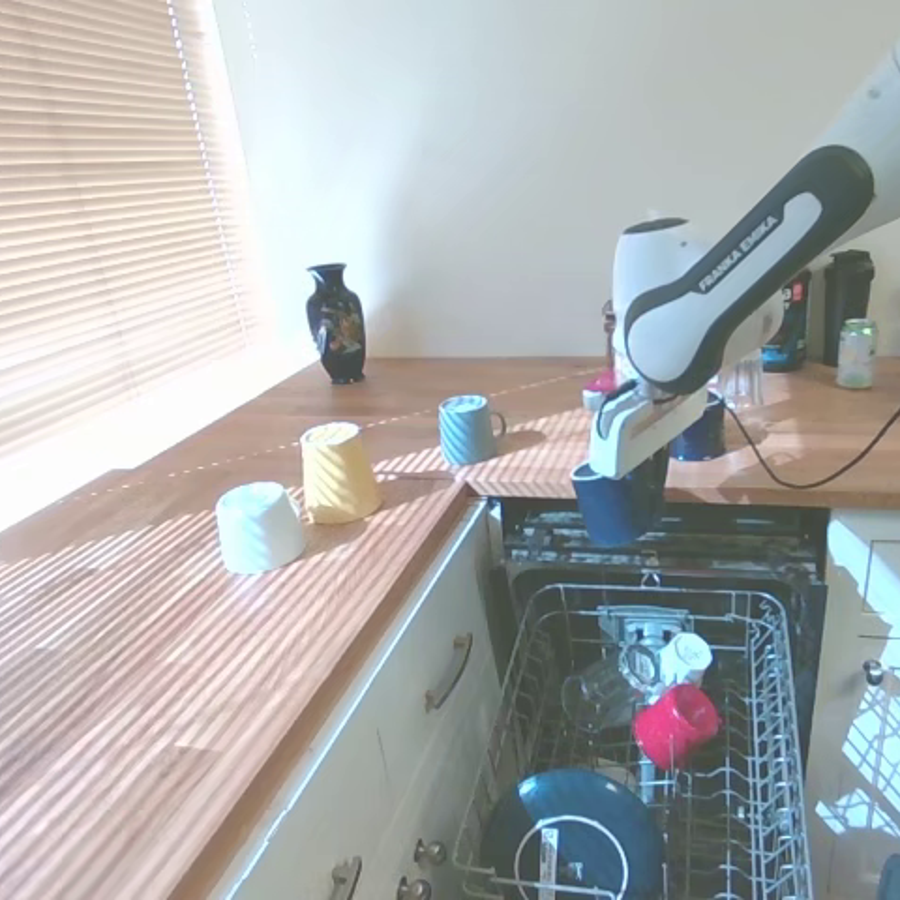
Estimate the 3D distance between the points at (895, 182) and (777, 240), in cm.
8.8
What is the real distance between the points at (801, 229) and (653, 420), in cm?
31.3
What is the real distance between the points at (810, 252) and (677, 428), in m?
0.34
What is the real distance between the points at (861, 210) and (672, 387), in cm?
20.9
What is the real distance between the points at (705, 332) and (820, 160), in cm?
15.6
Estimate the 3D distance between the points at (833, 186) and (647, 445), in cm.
36.1
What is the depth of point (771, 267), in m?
0.58
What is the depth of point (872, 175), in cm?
53.5
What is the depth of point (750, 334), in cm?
68.6
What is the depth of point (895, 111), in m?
0.52
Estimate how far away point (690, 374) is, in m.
0.65
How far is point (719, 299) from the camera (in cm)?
61.4
